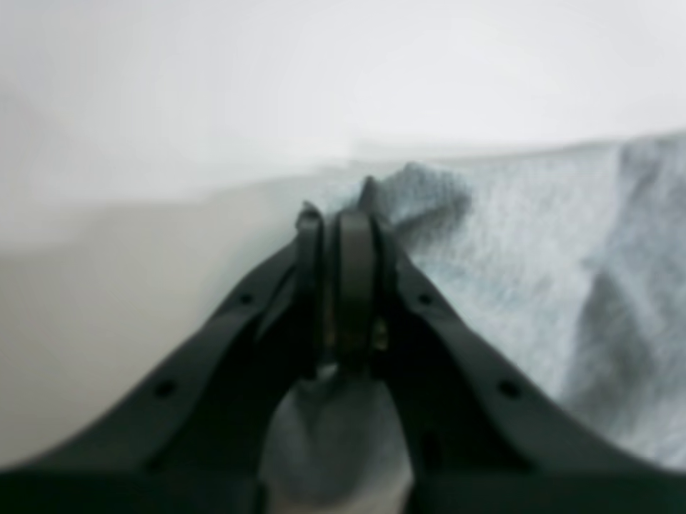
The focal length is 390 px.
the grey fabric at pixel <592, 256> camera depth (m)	0.139
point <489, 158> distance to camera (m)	0.141
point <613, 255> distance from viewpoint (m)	0.141
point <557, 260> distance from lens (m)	0.135
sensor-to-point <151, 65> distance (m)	0.121
